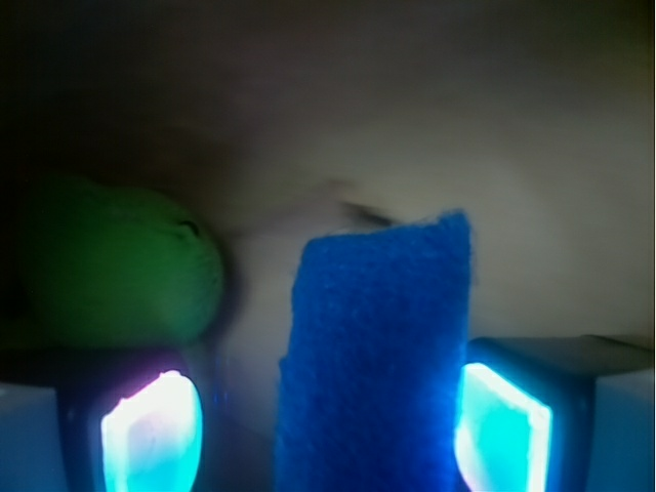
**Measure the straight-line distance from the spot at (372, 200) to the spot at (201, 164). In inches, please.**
about 2.1 in

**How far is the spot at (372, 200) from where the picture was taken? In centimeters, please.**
about 9.8 cm

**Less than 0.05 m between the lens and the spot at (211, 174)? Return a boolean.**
false

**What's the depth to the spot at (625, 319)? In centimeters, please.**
about 8.6 cm

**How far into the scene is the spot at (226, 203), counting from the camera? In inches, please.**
about 4.0 in

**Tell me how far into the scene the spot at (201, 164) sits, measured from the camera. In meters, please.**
about 0.102 m

